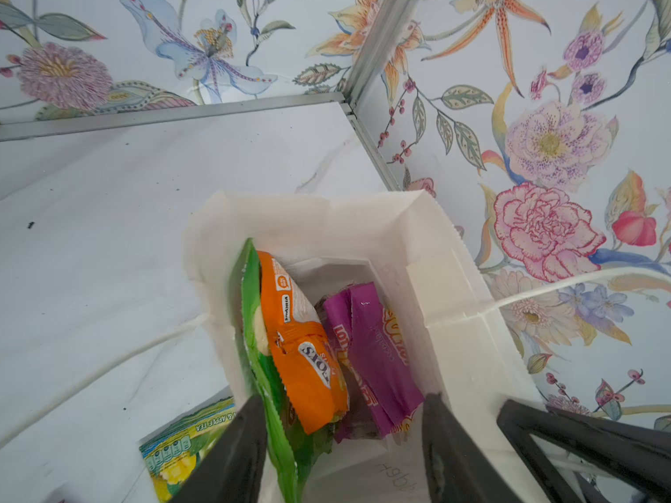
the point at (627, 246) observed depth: 14 in
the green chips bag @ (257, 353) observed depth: 8 in
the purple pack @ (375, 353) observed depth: 11 in
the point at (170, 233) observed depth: 15 in
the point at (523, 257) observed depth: 18 in
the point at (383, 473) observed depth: 12 in
